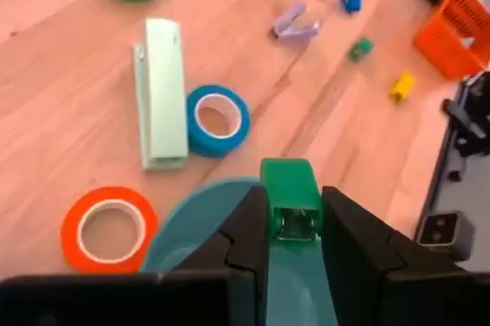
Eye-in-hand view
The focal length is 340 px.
Which of the blue tape at (217, 120) or the small green block at (289, 194) would a ball rolled straight from the camera at constant speed hit first, if aimed at each in turn?
the small green block
If the lens is focused on the small green block at (289, 194), should I tell the photographer to turn the focus nearer or farther to sharpen the blue tape at (217, 120)?
farther
